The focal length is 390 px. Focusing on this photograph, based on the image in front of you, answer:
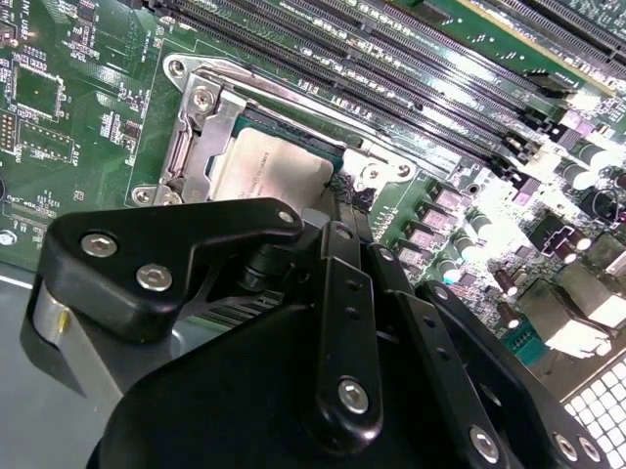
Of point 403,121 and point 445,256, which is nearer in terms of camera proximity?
point 403,121

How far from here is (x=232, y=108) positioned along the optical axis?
138 millimetres

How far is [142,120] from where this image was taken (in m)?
0.147

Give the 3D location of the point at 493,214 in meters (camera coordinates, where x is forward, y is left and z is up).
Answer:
(0.169, -0.080, 0.008)

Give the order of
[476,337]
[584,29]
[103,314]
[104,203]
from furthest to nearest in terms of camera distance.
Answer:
[104,203], [584,29], [476,337], [103,314]

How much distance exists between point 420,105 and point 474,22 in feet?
0.117

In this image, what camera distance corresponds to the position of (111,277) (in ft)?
0.222

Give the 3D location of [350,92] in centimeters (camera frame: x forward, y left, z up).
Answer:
(14.1, -1.4, 5.1)

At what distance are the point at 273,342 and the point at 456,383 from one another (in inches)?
1.44

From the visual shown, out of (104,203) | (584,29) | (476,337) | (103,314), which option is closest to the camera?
(103,314)

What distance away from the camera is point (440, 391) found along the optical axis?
7.1cm

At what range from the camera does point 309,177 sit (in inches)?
6.00

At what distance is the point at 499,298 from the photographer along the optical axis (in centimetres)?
19.4

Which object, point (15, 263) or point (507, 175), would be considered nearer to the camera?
point (507, 175)

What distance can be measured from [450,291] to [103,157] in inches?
5.53

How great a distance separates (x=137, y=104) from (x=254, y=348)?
0.114 m

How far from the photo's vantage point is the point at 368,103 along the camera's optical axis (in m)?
0.143

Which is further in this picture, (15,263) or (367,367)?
(15,263)

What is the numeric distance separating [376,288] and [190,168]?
0.288 ft

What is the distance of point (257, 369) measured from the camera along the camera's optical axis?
0.068 meters

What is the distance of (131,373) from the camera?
0.065 meters

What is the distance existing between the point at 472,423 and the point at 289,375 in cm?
3.3

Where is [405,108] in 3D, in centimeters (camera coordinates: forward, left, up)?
(14.4, -3.5, 4.6)
